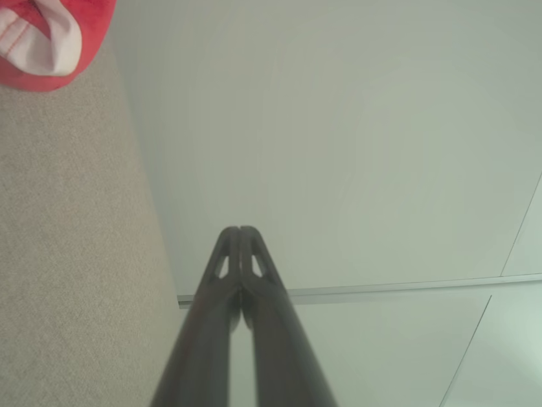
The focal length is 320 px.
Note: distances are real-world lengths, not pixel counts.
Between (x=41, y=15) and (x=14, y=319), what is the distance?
162 millimetres

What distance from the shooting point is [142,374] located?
33.3cm

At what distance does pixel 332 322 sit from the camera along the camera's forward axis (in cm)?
102.6

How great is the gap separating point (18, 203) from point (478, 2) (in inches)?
31.30

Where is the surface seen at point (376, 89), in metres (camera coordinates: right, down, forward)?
(0.221, -0.241, 0.697)

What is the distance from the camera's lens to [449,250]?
90.4cm

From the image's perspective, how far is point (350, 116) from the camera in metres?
0.722

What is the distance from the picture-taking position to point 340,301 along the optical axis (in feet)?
3.228

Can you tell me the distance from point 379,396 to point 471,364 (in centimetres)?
35.3

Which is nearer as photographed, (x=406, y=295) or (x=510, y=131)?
(x=510, y=131)

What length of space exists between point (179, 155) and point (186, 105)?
0.372 feet

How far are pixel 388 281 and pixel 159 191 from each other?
69.3 centimetres

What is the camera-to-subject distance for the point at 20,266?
0.172 meters

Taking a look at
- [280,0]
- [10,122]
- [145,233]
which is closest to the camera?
[10,122]

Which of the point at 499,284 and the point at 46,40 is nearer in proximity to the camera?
the point at 46,40

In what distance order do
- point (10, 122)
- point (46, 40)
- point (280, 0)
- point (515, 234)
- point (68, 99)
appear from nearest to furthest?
point (46, 40), point (10, 122), point (68, 99), point (280, 0), point (515, 234)

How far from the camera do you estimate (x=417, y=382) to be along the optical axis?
120.3 cm

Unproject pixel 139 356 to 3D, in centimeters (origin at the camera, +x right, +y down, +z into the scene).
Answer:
(-14.3, 16.7, 33.0)

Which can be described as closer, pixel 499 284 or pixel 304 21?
pixel 304 21

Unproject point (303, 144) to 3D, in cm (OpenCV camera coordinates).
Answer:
(7.3, -13.4, 74.5)

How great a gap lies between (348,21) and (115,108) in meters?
0.498

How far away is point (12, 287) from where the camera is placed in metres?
0.164

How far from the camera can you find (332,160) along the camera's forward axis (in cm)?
77.0
